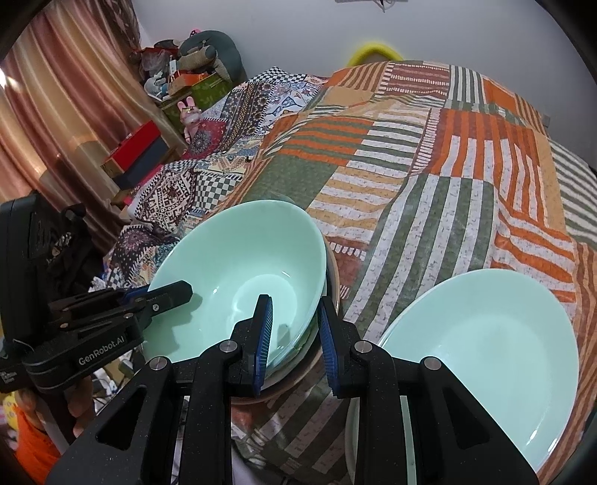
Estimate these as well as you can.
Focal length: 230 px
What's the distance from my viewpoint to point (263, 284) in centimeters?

~17.8 centimeters

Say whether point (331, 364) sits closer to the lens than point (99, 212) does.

yes

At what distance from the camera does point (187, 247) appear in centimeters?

~18.5 centimeters

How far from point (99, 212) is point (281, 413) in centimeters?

~165.5 centimeters

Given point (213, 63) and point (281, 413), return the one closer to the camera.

point (281, 413)

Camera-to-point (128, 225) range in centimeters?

~56.5 centimeters

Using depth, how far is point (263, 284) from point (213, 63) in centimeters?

~165.6 centimeters

